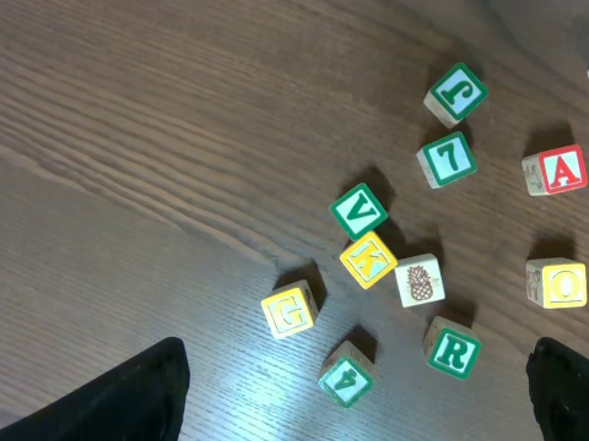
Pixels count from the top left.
**What forward advance puts the fingertips level with the pineapple drawing at (421, 292)?**
0.156 metres

**how much distance between gripper fingers and the yellow cube at (369, 261)**
0.182 metres

**Which way is the pineapple drawing at (421, 292), left or right of the gripper jaws?**
right

